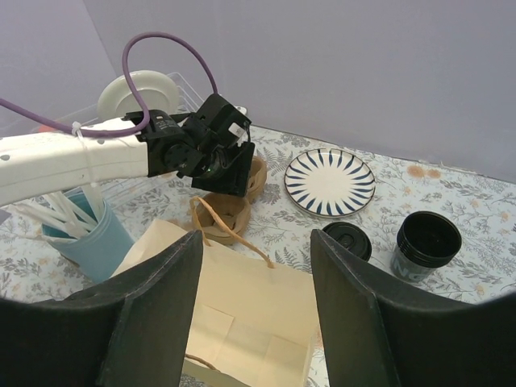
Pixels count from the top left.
Give the lid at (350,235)'s coordinates in the camera frame, in cm, with axes x right, y up, z backward.
[15.3, -6.4, -52.6]
